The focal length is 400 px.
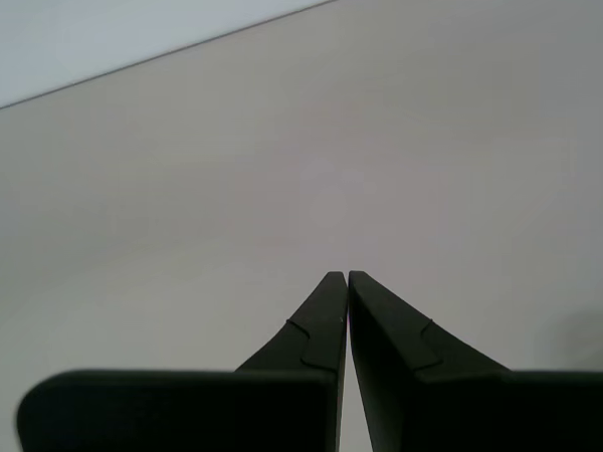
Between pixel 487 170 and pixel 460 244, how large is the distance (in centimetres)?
6.3

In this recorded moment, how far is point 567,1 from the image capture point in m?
0.329

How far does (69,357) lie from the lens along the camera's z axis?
0.939 ft

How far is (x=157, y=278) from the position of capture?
0.293m

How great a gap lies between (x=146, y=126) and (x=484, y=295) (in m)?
0.301

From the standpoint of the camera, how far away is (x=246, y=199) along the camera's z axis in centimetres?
30.6

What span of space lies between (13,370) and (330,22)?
377mm

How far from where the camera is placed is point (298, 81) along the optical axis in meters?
0.334

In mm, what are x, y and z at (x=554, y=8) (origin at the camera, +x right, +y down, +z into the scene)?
(215, -186, 328)

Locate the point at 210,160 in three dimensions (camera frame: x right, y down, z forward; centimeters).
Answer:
(-7.4, -5.3, 32.0)

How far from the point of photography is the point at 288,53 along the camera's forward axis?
1.137ft

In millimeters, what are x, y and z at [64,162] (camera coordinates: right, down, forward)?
(-206, -56, 343)

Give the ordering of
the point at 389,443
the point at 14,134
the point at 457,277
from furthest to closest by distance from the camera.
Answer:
the point at 14,134, the point at 457,277, the point at 389,443

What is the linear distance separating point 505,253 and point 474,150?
82mm

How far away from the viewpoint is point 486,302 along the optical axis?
0.874 feet

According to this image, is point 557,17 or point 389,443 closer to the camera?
point 389,443

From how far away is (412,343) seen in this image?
0.065 m

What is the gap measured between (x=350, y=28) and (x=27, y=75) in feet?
0.984

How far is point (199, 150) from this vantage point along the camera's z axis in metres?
0.325

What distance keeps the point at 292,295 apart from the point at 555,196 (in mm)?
204

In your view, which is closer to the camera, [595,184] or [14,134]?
[595,184]

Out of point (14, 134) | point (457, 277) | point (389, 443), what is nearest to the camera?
point (389, 443)

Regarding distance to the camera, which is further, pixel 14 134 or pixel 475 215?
pixel 14 134
